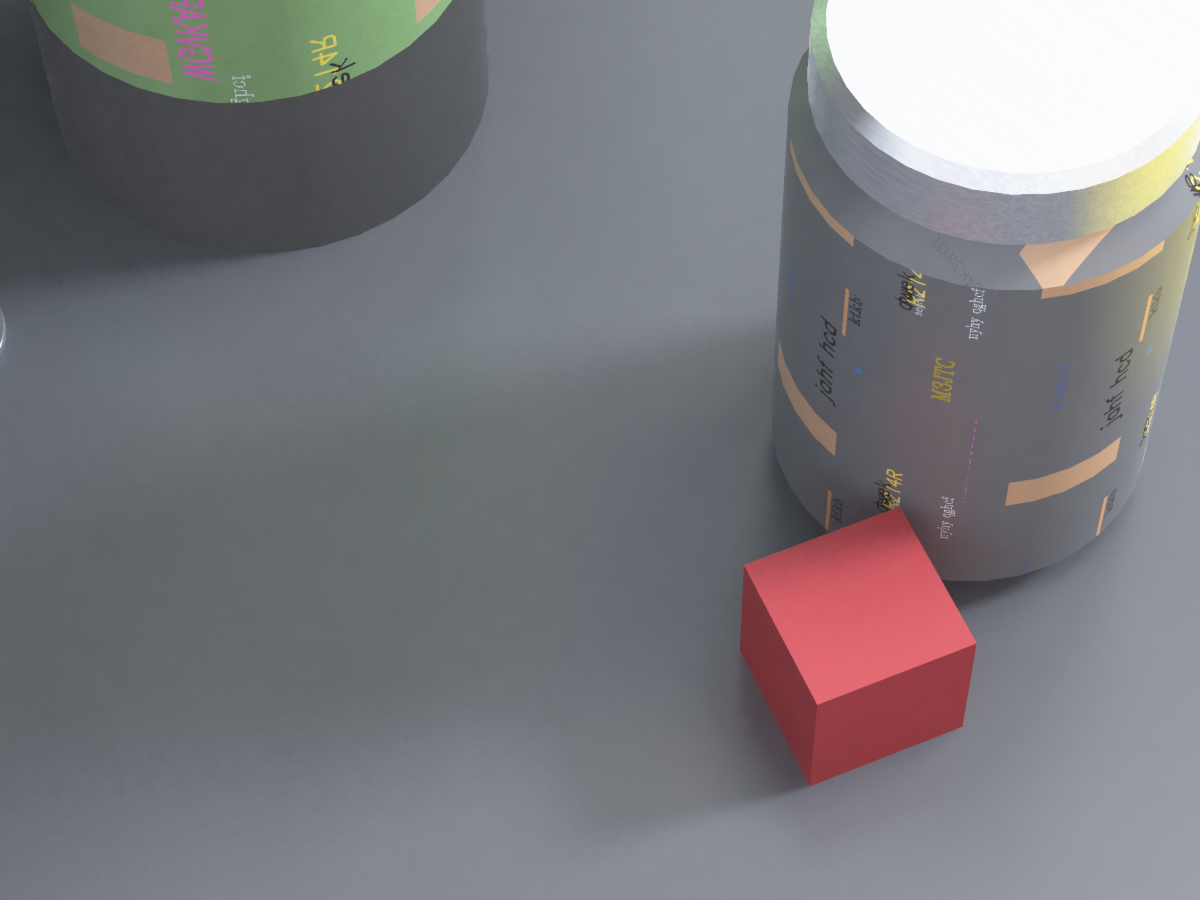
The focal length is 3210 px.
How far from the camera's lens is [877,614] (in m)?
0.472

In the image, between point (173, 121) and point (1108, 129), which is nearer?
point (1108, 129)

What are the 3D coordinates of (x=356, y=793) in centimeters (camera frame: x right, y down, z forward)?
(-3.7, 5.2, 48.6)

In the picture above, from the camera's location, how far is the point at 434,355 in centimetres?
53.0

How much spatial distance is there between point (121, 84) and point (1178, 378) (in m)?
0.178

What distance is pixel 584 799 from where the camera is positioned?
0.485 m

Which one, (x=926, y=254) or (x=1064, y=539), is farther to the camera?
(x=1064, y=539)

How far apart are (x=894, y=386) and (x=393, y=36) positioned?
0.106m

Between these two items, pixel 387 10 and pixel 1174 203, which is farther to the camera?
pixel 387 10

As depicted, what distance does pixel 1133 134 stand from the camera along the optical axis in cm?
42.3

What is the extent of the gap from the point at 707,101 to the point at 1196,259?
89 millimetres

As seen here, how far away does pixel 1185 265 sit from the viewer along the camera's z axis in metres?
0.457

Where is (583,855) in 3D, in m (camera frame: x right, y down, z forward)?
(-0.002, 0.061, 0.480)

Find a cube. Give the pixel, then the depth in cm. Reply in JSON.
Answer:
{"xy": [855, 645], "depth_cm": 47.0}

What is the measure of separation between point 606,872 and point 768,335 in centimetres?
10.1

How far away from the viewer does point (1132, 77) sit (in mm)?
428

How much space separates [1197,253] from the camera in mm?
540

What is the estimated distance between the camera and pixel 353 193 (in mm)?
534
